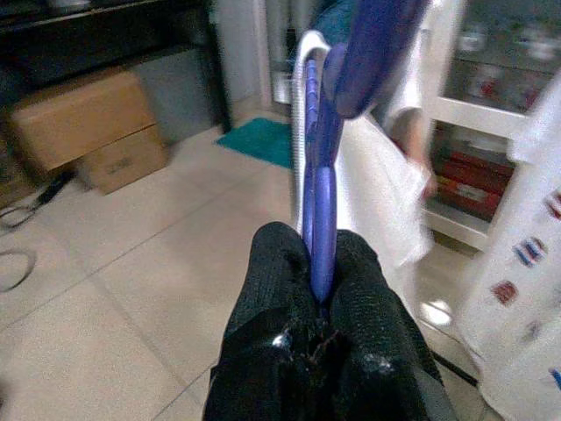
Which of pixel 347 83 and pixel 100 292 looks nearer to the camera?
pixel 347 83

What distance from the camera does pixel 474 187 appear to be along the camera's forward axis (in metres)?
1.109

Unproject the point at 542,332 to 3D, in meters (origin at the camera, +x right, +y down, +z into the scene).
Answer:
(0.391, 0.188, 0.525)

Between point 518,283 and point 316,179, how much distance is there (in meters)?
0.633

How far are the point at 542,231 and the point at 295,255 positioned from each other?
1.869 feet

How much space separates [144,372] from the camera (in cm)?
88.0

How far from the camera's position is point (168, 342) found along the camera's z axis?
936 millimetres

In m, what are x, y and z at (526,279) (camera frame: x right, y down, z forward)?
(0.386, 0.114, 0.551)

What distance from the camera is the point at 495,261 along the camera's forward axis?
61.3 cm

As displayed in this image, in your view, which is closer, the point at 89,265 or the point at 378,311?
the point at 378,311

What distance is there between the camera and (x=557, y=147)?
0.467m

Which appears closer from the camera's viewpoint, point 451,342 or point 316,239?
point 316,239

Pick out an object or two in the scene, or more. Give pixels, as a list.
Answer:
- purple hanger (320,167)

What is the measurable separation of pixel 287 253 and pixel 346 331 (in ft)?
0.075

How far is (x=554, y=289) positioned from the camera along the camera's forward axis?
0.498m

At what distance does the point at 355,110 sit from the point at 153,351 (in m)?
0.999

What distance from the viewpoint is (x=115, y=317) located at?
100.0 centimetres

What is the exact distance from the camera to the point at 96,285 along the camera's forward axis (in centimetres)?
109.7
